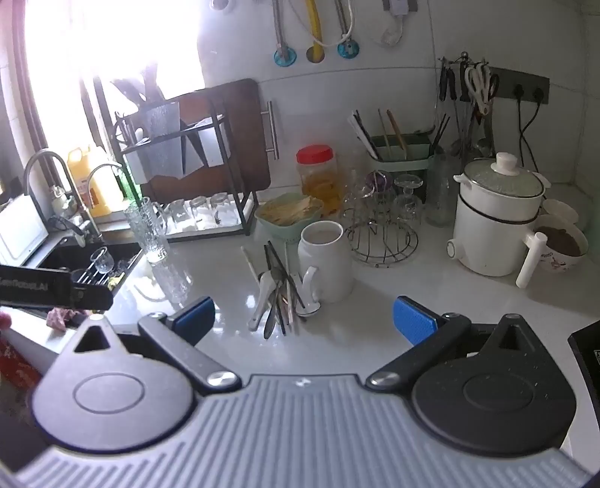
- Someone says the red-lidded jar is farther from the camera than the white handled mug. Are they right?
- Yes.
- If depth is the z coordinate along the optical axis, pointing away from the lens, is the depth of the white handled mug lower than that of the red-lidded jar?
- Yes.
